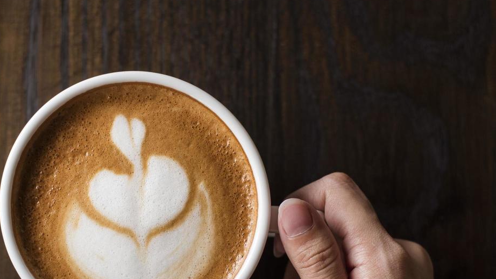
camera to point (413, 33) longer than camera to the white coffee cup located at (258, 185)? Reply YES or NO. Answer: YES
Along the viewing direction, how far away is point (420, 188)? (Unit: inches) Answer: 14.6in
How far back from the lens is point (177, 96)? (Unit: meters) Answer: 0.319m
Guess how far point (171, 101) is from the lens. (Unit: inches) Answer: 12.5in
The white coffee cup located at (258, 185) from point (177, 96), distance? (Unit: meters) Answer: 0.051m
